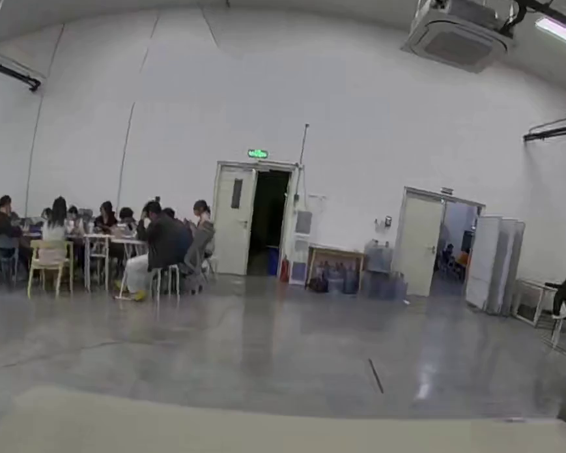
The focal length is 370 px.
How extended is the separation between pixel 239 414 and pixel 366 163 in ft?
21.415

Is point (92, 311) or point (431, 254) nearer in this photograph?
point (92, 311)

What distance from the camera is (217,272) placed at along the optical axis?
716.9cm

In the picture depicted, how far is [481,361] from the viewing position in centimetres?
319.5

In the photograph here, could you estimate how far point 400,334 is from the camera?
4.105 meters

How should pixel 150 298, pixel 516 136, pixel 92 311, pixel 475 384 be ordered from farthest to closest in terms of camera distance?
pixel 516 136 → pixel 150 298 → pixel 92 311 → pixel 475 384

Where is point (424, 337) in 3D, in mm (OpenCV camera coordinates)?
(1686, 1300, 4048)

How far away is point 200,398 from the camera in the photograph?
6.888 ft

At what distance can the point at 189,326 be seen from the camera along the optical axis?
144.52 inches

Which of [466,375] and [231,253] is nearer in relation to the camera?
[466,375]

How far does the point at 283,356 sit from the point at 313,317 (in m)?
1.647

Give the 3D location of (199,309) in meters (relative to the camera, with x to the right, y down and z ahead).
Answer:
(-1.037, 0.957, 4.434)

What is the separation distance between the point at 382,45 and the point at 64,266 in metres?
6.752

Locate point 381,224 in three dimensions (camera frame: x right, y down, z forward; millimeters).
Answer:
(1876, -68, 7044)

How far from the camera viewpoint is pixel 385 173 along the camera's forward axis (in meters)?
7.057

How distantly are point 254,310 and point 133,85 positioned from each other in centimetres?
551.4

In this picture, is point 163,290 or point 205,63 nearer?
point 163,290

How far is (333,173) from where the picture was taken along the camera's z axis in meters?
7.098

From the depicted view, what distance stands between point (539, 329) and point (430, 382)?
3.895 m

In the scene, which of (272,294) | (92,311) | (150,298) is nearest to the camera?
(92,311)

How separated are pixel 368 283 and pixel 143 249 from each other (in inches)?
146.39

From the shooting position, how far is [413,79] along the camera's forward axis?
7018 mm

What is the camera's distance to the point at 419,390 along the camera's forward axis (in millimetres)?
2399
